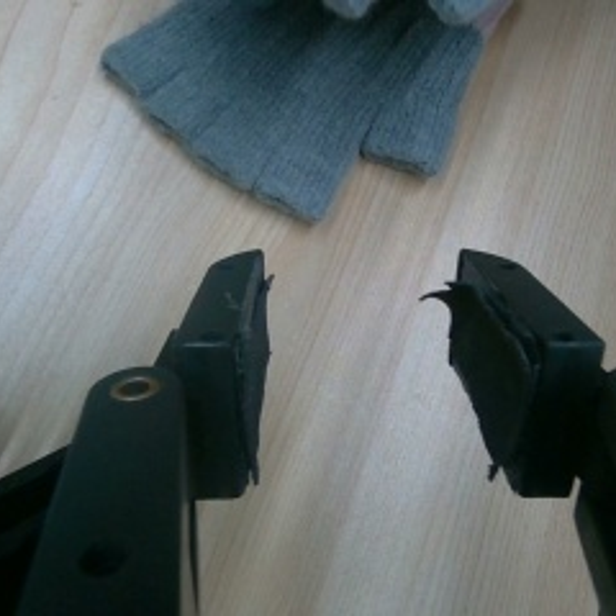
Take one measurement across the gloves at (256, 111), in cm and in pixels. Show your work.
Real size ≈ 10.8 cm
Endpoints: (145, 111), (455, 111)
Size in pixels = 455 - 145 = 310 px
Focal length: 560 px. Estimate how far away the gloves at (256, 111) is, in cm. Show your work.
Distance = focal length × real size / size in pixels = 560 × 10.8 / 310 = 19.5 cm
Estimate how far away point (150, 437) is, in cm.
6.7
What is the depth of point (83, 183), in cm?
17.6
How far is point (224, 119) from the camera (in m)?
0.183
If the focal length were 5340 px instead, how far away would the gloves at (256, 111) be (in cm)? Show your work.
Distance = focal length × real size / size in pixels = 5340 × 10.8 / 310 = 186.0 cm
